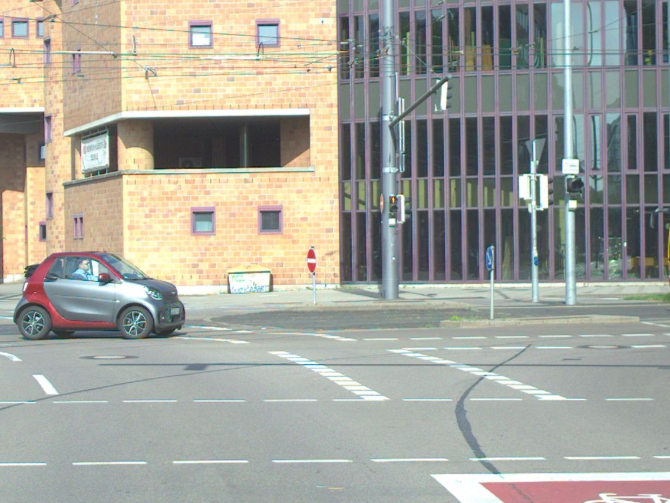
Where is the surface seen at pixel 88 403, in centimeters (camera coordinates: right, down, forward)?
(-243, 148, 1979)

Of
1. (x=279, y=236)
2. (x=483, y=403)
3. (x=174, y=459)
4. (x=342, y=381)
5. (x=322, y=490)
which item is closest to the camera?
(x=322, y=490)

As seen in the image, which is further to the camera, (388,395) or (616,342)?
(616,342)

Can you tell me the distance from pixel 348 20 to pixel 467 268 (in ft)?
32.1

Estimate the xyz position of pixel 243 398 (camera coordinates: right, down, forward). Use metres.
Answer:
(-0.92, 1.48, 20.37)

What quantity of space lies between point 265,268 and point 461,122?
28.0 ft

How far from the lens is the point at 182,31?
7226 centimetres

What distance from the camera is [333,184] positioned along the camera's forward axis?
7225 cm

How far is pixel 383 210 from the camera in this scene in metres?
72.2

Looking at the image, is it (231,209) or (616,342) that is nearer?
(616,342)

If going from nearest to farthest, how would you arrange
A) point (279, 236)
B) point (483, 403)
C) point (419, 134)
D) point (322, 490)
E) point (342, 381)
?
point (322, 490) < point (483, 403) < point (342, 381) < point (419, 134) < point (279, 236)

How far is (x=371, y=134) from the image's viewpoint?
239ft

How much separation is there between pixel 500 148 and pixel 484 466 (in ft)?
205

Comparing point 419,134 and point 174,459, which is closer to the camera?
point 174,459

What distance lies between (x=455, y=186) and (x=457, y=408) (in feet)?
179

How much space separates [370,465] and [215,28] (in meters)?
60.2

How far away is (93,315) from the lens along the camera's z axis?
115 feet

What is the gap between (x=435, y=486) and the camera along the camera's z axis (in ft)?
42.2

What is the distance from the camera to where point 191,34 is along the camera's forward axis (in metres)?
72.2

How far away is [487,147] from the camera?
70568mm

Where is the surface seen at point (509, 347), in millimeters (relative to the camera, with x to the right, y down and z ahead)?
(2562, 1394, 29801)

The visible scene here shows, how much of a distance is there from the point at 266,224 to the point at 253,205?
2.69 feet

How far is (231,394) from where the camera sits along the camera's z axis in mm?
20827
